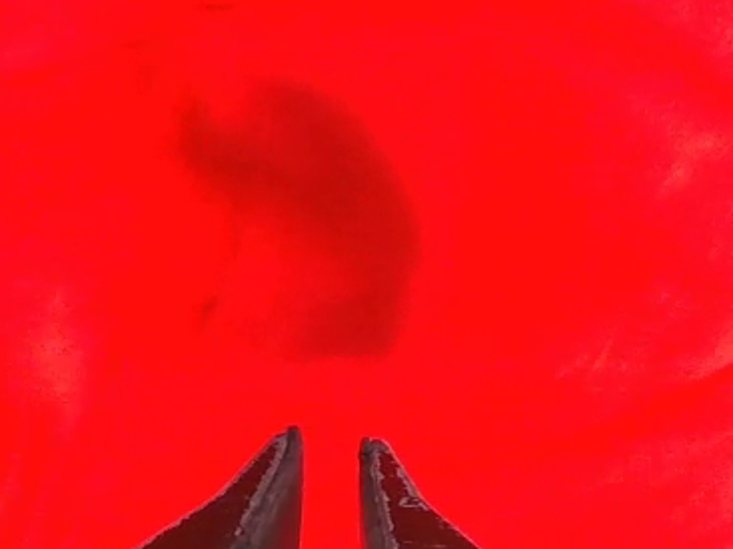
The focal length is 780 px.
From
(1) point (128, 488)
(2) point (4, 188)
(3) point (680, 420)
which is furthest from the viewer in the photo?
(3) point (680, 420)

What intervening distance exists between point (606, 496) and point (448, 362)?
0.237ft

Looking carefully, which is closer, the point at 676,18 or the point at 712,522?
the point at 676,18

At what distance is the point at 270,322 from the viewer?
17.8 cm

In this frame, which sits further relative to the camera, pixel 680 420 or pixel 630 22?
pixel 680 420

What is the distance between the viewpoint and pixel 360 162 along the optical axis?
0.17 m

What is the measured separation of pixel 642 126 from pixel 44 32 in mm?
122

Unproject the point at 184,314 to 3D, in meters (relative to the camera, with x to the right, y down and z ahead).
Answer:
(-0.040, 0.009, 0.173)

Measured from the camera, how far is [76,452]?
17.7 cm

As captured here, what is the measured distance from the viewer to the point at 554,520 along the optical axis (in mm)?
220

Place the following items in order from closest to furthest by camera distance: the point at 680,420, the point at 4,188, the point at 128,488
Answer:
the point at 4,188 < the point at 128,488 < the point at 680,420

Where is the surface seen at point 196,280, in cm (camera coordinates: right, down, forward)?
(-3.7, 0.2, 17.1)

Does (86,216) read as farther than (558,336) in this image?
No

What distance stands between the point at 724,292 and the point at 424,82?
0.09 meters

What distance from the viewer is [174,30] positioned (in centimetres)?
15.1

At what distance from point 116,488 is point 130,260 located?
58 mm

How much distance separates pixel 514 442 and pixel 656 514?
0.196 feet

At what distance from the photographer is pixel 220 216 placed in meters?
0.17

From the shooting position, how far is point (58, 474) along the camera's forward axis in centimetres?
17.8

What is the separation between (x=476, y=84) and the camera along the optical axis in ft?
0.55

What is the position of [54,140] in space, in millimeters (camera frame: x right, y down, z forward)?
(-61, -26, 155)

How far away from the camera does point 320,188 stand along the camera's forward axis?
169mm

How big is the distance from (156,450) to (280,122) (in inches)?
3.21
